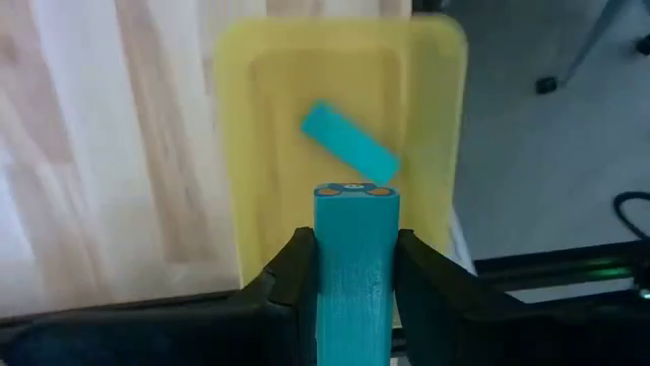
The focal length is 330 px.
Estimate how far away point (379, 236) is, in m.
0.092
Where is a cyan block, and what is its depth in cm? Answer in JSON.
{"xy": [328, 126], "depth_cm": 22.5}
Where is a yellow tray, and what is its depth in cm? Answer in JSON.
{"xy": [382, 66], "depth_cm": 23.4}
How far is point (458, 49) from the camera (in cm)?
17.5
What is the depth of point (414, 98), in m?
0.236
